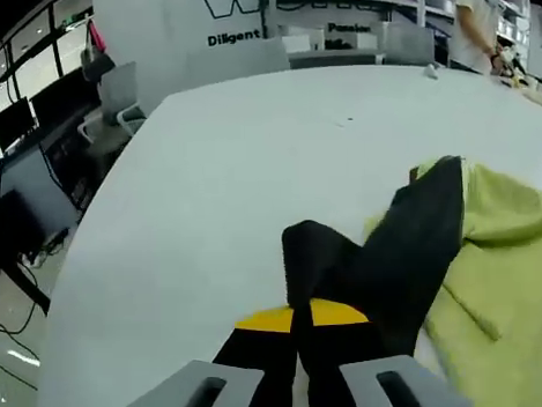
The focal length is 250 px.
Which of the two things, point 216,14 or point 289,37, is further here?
point 216,14

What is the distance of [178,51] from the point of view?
1.97m

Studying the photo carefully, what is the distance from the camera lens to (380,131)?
14.88 inches

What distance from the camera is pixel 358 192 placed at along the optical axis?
0.877 ft

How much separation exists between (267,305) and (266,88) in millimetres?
655

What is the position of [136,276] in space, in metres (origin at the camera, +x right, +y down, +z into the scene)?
(-0.139, 0.076, 0.217)

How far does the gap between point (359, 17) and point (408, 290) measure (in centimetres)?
306.6

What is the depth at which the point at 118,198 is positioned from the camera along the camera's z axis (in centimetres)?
33.3

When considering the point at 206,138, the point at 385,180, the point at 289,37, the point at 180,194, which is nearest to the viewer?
the point at 385,180

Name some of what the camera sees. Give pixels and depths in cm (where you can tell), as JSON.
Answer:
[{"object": "garment", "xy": [498, 285]}, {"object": "white table", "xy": [222, 180], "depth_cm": 32.3}, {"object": "person", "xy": [473, 13]}]

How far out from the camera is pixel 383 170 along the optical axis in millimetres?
293

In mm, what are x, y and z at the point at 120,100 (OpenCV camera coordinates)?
(-1232, -798, 1572)

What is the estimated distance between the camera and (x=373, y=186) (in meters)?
0.27

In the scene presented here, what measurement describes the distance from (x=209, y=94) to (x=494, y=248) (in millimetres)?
823

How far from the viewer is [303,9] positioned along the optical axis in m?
1.98

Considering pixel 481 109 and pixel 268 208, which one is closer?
pixel 268 208

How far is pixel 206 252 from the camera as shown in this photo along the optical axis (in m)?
0.23

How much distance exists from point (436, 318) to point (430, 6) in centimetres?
319.3
